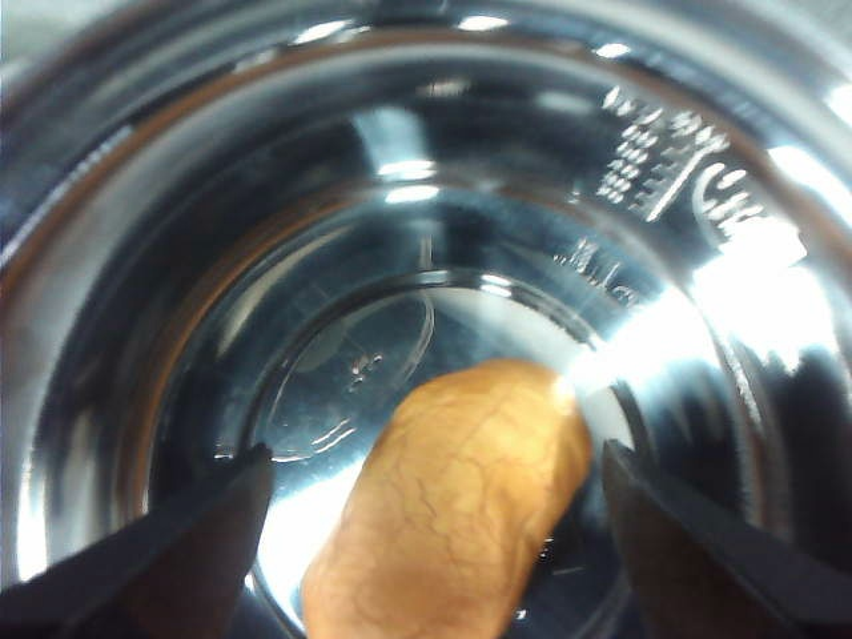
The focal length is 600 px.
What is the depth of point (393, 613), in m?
0.126
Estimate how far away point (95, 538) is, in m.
0.173
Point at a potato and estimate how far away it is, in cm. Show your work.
Position in the image: (477, 465)
Opposite edges: (362, 469), (535, 560)
Size in pixels = √((535 − 362)² + (560 − 469)²) = 195 px
Physical size ≈ 4.3 cm
Distance from the camera = focal length × physical size ÷ size in pixels = 600 × 4.3 ÷ 195 = 13.2 cm
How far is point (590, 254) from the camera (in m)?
0.181
